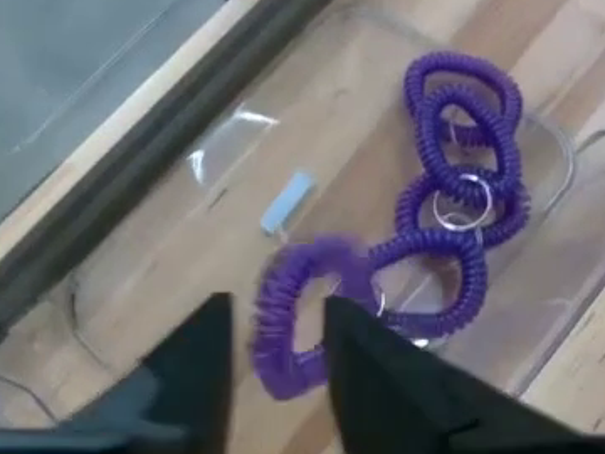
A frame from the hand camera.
> Which way, and how far, should the hand shift sideways to be centered on the purple spring keychain? Give it in centimetres.
right by 9.8 cm
> Moving forward 20 cm along where it's aimed, does the hand stay short of the purple spring keychain? Answer yes or no.
no
